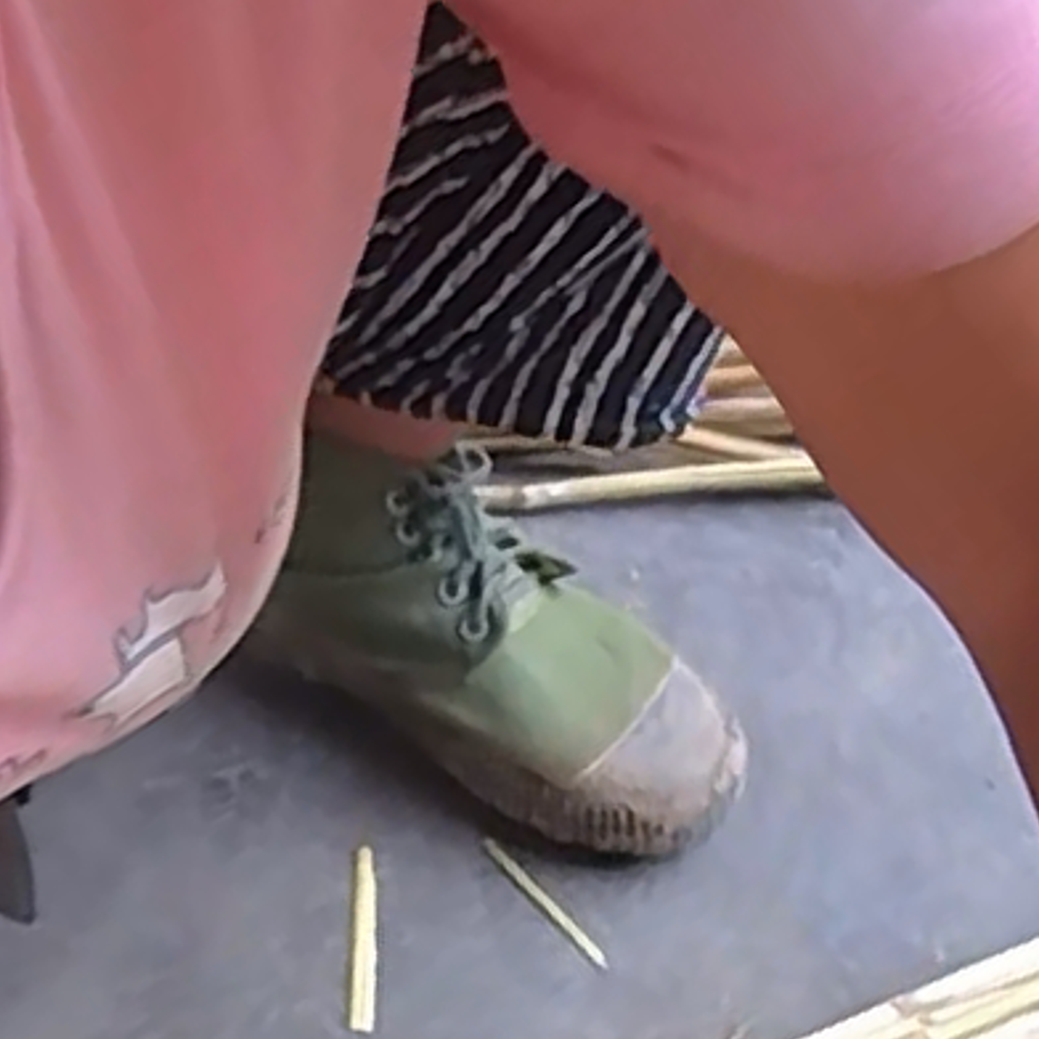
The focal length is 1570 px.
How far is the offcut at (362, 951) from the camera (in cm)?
52.2
